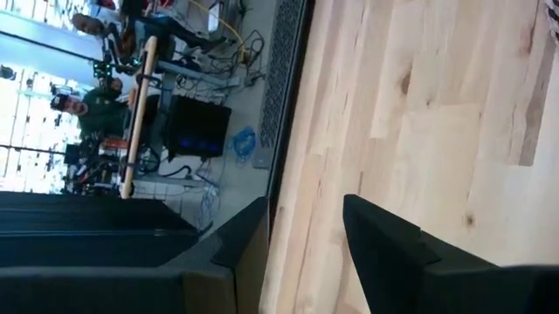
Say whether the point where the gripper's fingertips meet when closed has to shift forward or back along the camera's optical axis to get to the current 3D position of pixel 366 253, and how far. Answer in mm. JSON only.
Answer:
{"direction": "back", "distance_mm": 26}

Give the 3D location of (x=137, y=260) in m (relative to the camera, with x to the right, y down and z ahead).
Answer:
(-1.217, 0.848, 2.365)

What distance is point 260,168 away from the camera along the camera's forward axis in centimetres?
90.0

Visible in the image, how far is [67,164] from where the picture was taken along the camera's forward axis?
338.3 centimetres

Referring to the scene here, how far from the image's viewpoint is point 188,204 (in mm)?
3294

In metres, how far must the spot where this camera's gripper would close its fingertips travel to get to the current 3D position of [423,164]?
0.255

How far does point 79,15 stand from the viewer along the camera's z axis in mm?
2522

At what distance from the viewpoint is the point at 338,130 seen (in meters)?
0.433

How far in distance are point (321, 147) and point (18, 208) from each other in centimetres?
294.8

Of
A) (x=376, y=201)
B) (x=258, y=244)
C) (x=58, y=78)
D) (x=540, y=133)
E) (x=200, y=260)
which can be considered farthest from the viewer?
(x=58, y=78)

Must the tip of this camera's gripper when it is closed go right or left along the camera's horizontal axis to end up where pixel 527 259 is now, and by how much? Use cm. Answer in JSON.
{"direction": "right", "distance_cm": 19.3}

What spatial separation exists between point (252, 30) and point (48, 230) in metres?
2.268

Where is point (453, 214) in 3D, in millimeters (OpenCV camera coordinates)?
(173, 55, 282)

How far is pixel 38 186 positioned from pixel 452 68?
430.0 cm

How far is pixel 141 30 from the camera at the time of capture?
274.2 cm

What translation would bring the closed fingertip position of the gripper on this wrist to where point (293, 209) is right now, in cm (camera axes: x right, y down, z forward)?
(1.1, 6.8, 38.4)

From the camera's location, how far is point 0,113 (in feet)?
10.174

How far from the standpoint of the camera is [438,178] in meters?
0.300

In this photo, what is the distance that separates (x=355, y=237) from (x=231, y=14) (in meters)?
3.180

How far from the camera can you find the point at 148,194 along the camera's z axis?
3603mm

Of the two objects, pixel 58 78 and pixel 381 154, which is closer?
pixel 381 154

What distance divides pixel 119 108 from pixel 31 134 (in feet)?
5.000

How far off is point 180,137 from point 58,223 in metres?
1.154

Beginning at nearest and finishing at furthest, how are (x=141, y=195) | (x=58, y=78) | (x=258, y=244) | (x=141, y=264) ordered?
1. (x=258, y=244)
2. (x=141, y=264)
3. (x=58, y=78)
4. (x=141, y=195)

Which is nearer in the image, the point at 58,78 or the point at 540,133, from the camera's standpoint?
the point at 540,133

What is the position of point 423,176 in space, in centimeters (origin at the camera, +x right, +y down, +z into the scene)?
(15.7, 1.9, 31.4)

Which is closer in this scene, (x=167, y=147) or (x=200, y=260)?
(x=200, y=260)
